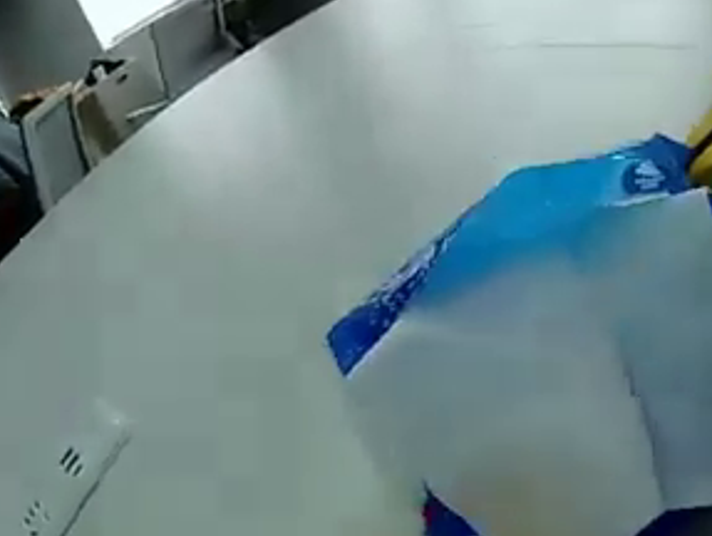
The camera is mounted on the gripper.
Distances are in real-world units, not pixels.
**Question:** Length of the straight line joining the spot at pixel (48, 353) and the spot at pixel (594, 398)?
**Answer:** Close to 42.8cm.

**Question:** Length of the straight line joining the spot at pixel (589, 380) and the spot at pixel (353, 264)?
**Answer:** Close to 20.3cm.

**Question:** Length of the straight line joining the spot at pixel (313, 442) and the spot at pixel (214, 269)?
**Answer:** Close to 18.1cm.

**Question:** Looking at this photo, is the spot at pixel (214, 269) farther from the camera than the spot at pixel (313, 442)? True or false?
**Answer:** True.

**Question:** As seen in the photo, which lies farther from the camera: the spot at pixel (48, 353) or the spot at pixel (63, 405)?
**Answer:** It's the spot at pixel (48, 353).

